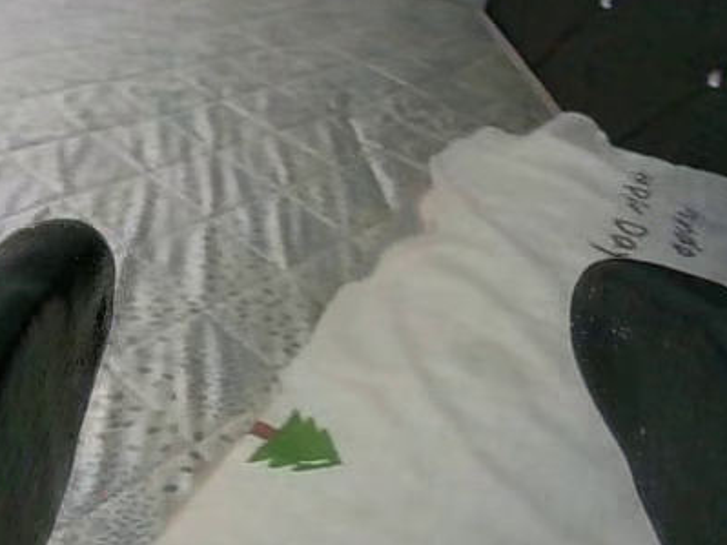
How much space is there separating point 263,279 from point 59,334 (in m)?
0.573

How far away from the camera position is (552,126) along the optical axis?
680mm

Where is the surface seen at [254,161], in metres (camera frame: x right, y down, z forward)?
(-0.120, -0.121, 0.797)

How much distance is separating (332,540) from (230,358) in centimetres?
24.2

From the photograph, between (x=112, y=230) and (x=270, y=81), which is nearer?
(x=112, y=230)

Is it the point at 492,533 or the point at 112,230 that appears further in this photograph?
the point at 112,230

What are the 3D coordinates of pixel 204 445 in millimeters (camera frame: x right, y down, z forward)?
(-108, 117, 503)

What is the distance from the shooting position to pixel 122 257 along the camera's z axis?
62.5 centimetres

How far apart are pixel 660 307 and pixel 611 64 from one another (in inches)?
37.88

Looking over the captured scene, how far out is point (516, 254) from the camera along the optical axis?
49.4cm

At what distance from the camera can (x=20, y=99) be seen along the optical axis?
78.5 cm

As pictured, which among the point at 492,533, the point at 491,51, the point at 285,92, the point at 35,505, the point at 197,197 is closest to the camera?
the point at 35,505

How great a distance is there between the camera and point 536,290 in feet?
1.519

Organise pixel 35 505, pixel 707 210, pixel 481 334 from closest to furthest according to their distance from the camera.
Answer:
pixel 35 505
pixel 481 334
pixel 707 210

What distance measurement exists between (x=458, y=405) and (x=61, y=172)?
0.489 m

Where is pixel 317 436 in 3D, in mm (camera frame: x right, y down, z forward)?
(-24, 85, 390)

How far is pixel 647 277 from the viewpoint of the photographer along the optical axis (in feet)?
0.308

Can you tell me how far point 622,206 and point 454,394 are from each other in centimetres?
24.3

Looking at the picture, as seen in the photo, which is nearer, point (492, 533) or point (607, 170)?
point (492, 533)

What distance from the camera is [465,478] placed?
0.364m

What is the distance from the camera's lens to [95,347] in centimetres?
9.7

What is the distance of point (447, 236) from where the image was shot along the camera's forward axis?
528 mm

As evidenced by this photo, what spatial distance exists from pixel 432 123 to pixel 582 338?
2.908 ft
